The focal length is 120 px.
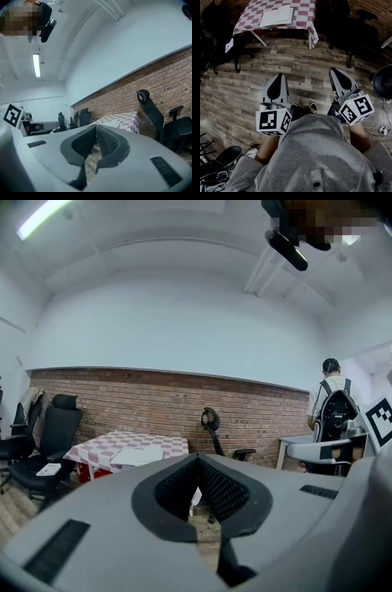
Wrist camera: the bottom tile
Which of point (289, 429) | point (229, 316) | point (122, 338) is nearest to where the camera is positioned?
point (122, 338)

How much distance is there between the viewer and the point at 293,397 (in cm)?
137.3

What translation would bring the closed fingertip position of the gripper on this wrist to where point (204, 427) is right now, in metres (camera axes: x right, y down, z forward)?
(0.064, 0.200, 0.815)

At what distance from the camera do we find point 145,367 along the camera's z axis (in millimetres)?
1072

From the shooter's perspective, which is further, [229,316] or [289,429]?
[289,429]

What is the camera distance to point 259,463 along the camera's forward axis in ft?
4.138

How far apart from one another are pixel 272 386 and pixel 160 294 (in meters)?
1.847

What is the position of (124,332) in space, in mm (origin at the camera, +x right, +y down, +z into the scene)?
(-786, -698, 1064)

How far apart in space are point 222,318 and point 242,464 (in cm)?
149.1

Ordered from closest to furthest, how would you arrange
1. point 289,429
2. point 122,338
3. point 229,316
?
point 122,338 → point 229,316 → point 289,429

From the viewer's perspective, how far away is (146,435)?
3.543 ft

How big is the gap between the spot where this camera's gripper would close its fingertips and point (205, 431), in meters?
1.159

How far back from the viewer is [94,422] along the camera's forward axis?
3.570 ft

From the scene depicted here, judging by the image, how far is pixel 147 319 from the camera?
109.9cm

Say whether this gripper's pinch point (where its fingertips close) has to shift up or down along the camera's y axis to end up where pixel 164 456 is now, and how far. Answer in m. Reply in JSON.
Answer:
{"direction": "down", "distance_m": 0.349}

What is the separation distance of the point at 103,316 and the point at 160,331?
84.6cm

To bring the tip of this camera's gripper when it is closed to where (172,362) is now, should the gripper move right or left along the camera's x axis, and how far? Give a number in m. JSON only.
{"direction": "left", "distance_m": 0.238}

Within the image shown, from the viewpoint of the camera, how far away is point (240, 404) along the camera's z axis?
1281mm

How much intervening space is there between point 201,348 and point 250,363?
1.863 feet

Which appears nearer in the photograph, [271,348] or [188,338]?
[188,338]

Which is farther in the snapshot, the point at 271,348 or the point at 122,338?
the point at 271,348

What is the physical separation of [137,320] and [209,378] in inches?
41.32

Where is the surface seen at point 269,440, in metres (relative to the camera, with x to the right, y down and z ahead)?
(0.957, 0.580, 1.295)

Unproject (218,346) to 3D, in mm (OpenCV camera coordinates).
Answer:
(231, -525, 1163)

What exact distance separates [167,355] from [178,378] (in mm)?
267

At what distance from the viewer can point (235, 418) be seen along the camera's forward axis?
4.149ft

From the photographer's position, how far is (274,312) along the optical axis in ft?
4.279
